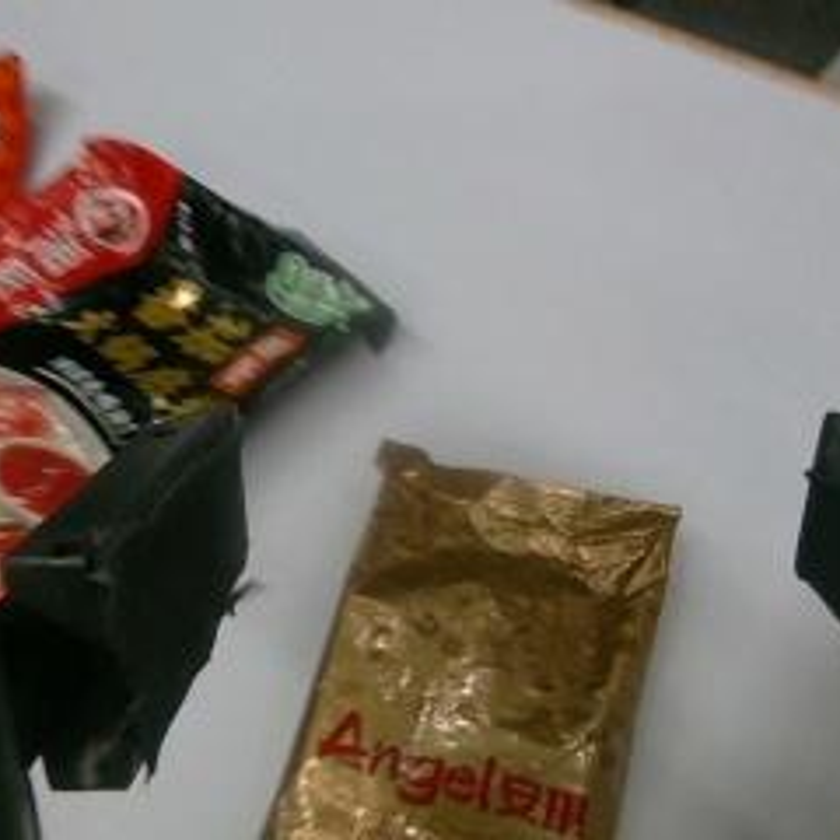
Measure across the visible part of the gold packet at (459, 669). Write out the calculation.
True size ≈ 8.1 cm
Edge pixels: (331, 640), (635, 709)
Apparent size = √((635 - 331)² + (709 - 640)²) = 312 px
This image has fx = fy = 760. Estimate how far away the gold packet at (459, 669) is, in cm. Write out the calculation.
Distance = focal length · true size / apparent size = 760 · 8.1 / 312 = 19.7 cm
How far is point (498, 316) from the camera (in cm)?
29.3
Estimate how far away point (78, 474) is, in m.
0.224
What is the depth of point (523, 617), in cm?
20.6
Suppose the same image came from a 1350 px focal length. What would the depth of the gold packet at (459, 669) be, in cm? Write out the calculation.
Distance = focal length · true size / apparent size = 1350 · 8.1 / 312 = 35.0 cm
